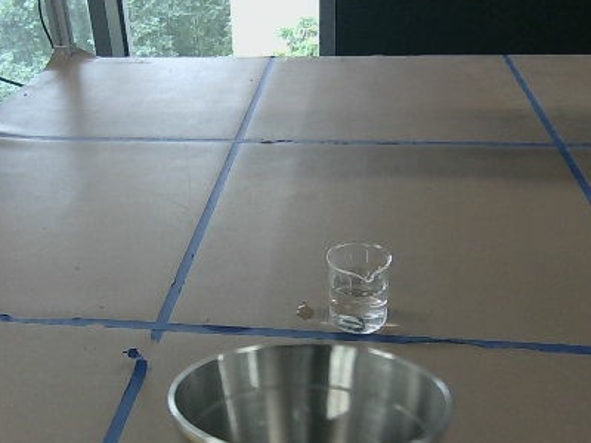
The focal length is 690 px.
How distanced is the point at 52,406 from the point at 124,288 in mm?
152

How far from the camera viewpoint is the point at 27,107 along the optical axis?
1.041m

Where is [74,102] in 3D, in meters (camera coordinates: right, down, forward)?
(-0.340, -0.183, 1.053)

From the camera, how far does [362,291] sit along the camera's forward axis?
53.2 centimetres

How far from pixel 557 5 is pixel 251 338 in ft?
4.713

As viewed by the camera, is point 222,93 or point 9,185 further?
point 222,93

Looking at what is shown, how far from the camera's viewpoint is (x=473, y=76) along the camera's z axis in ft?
3.693

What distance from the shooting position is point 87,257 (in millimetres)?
650

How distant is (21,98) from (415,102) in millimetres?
611

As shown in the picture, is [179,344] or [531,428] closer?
[531,428]

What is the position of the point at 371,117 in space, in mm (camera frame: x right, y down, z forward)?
(105, -144, 975)

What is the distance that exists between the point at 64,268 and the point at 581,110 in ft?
2.368

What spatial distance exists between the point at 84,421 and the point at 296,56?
0.916m

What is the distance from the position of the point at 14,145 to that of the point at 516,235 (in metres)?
0.640

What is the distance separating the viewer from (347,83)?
111.2 cm

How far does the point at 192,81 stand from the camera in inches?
44.90

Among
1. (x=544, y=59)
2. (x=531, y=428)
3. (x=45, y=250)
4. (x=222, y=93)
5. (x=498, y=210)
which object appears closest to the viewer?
(x=531, y=428)

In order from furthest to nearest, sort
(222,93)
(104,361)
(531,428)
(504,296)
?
(222,93), (504,296), (104,361), (531,428)

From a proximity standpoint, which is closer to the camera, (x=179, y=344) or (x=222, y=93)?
(x=179, y=344)

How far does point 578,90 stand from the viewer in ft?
3.446

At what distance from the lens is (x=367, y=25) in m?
1.731

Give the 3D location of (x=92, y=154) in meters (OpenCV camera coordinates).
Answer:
(-0.261, -0.086, 0.875)

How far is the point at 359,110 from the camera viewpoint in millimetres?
1000
